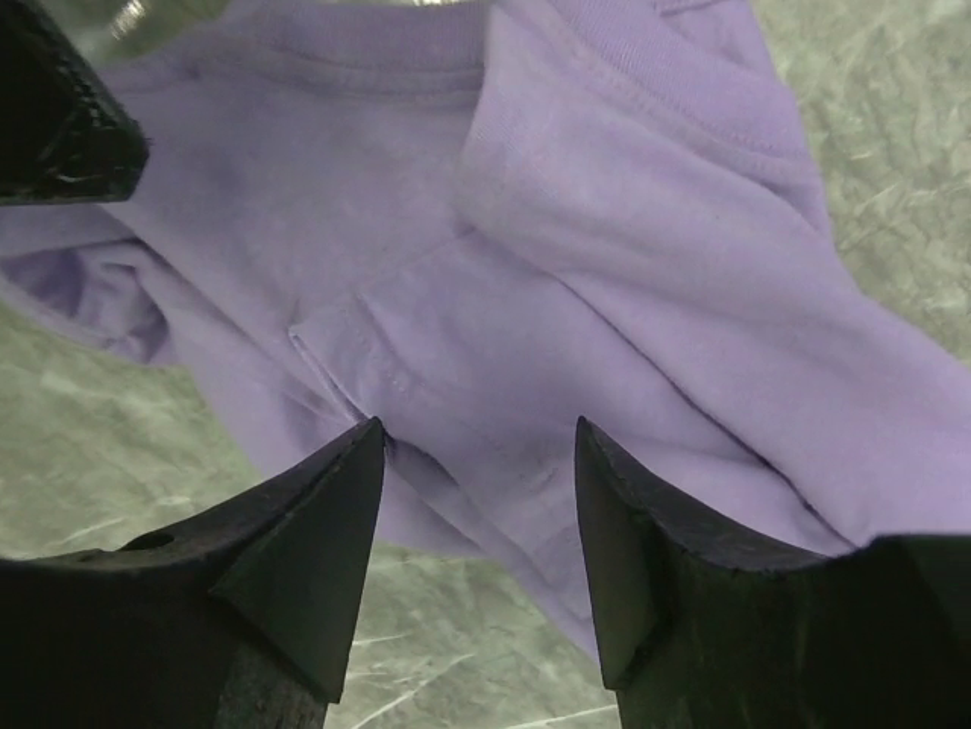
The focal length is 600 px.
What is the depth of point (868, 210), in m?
0.186
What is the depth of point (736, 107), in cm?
15.2
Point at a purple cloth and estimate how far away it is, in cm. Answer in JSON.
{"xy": [480, 224], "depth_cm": 14.9}
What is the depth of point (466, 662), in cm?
22.4
